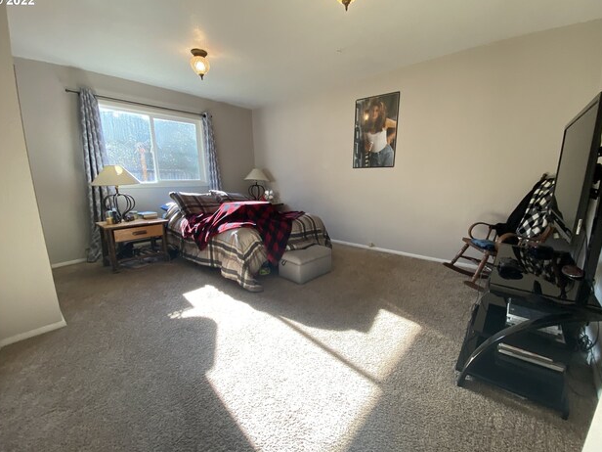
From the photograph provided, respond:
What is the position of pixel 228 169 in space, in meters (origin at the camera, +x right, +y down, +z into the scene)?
(-1.36, -1.05, 4.77)

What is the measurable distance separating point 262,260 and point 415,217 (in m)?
2.10

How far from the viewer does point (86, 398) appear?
1.25 metres

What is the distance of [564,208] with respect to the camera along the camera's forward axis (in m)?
1.42

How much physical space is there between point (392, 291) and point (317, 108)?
9.99 feet

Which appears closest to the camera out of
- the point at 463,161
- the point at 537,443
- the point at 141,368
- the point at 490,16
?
the point at 537,443

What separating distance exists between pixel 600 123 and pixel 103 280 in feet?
12.6

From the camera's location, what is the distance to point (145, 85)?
11.9 ft

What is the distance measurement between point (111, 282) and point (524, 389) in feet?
11.1

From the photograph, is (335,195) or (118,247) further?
(335,195)

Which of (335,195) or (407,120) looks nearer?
(407,120)

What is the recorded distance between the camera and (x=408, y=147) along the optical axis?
3244 millimetres

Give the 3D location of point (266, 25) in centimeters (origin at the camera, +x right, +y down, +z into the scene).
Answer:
(-30, -177, 225)

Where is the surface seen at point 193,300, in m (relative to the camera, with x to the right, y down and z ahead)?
(-0.96, 0.67, 2.27)

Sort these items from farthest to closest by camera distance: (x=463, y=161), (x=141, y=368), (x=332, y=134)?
1. (x=332, y=134)
2. (x=463, y=161)
3. (x=141, y=368)

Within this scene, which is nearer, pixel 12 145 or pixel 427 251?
pixel 12 145

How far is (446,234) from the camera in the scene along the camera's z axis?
122 inches

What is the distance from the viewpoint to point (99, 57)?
9.26 ft

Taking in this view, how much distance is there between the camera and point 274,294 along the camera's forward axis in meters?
2.34

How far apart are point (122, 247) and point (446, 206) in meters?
4.09

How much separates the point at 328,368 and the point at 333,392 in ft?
0.56

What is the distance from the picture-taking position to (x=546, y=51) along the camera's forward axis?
7.61 ft

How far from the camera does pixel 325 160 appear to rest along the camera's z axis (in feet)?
13.5
